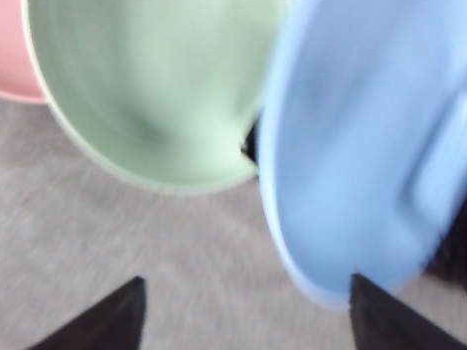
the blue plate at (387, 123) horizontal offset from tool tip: Right by 0.08 meters
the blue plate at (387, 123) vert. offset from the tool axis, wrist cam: Up by 0.01 meters
